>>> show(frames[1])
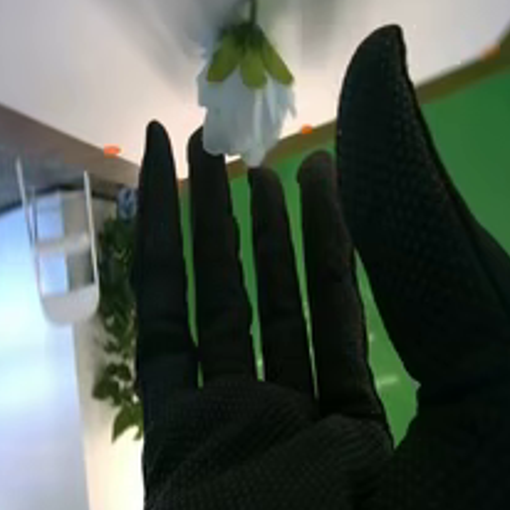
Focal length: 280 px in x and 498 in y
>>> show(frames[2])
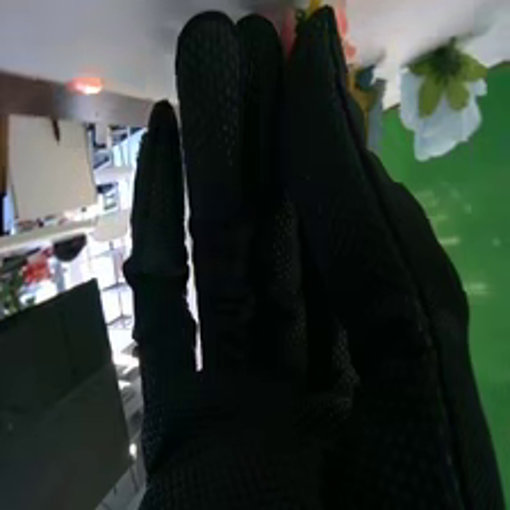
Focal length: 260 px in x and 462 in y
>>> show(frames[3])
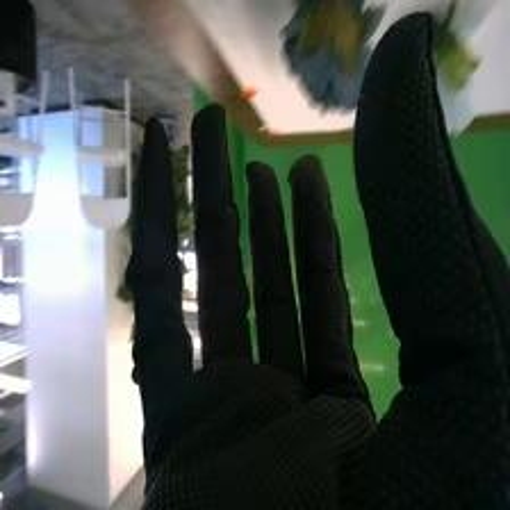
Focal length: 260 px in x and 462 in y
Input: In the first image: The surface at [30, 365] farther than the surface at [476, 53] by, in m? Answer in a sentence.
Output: With the surface at [476, 53] set to zero depth, the surface at [30, 365] sits at 2.36 m.
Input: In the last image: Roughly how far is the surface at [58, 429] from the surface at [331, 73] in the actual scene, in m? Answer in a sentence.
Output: The segment joining the surface at [58, 429] and the surface at [331, 73] has a length of 3.51 m.
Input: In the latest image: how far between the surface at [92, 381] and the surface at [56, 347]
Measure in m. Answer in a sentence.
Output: The distance separating the surface at [92, 381] and the surface at [56, 347] is roughly 0.45 m.
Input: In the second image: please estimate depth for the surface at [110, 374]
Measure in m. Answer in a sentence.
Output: The camera sees the surface at [110, 374] at a depth of 0.78 m.
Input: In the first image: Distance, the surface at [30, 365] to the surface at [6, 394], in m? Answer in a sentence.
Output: The distance separating the surface at [30, 365] and the surface at [6, 394] is roughly 0.28 m.
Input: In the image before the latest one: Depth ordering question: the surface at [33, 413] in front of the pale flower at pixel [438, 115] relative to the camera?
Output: Nope
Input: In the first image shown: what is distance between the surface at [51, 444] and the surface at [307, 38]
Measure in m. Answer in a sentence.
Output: The straight-line distance between the surface at [51, 444] and the surface at [307, 38] is 3.20 m.
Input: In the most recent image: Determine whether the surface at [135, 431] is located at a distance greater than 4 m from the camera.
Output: Nope
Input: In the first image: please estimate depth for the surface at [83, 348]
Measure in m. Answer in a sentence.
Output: The estimated depth of the surface at [83, 348] from the camera is 2.64 m.
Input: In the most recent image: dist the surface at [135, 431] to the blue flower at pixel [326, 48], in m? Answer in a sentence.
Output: The 3D distance between the surface at [135, 431] and the blue flower at pixel [326, 48] comes to 3.40 m.
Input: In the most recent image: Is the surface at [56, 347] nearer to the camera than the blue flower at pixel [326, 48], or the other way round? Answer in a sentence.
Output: From the camera's viewpoint, the closer of the blue flower at pixel [326, 48] and the surface at [56, 347] is the blue flower at pixel [326, 48].
